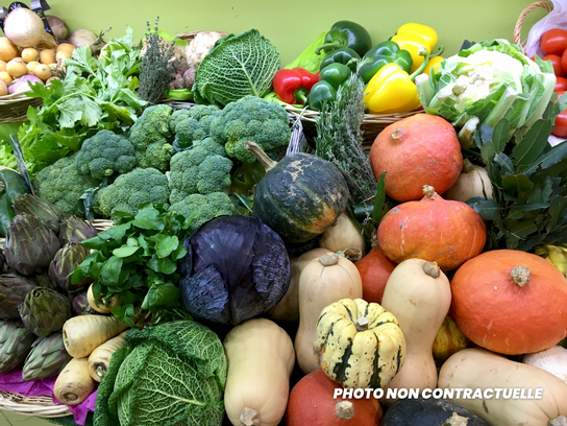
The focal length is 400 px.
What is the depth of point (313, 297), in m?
0.62
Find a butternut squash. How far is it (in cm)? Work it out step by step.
Location: (417, 318)
Opposite edges: (416, 387), (419, 259)
Apparent size = √((419 - 416)² + (387 - 259)²) = 128 px
True size ≈ 18.6 cm
Distance = focal length × true size / apparent size = 400 × 18.6 / 128 = 58.1 cm
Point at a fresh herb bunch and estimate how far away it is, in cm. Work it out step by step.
Location: (347, 140)
Opposite edges: (339, 88), (358, 204)
Apparent size = √((358 - 339)² + (204 - 88)²) = 118 px
True size ≈ 23.1 cm
Distance = focal length × true size / apparent size = 400 × 23.1 / 118 = 78.3 cm
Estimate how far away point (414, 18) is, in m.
1.16
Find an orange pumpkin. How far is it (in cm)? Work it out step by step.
Location: (433, 232)
Opposite edges: (378, 230), (486, 233)
Apparent size = √((486 - 378)² + (233 - 230)²) = 108 px
True size ≈ 17.2 cm
Distance = focal length × true size / apparent size = 400 × 17.2 / 108 = 63.7 cm
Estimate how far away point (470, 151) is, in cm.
76.0
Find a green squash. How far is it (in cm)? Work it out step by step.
Location: (298, 195)
Opposite edges: (245, 145), (339, 215)
Apparent size = √((339 - 245)² + (215 - 145)²) = 117 px
True size ≈ 20.4 cm
Distance = focal length × true size / apparent size = 400 × 20.4 / 117 = 69.7 cm
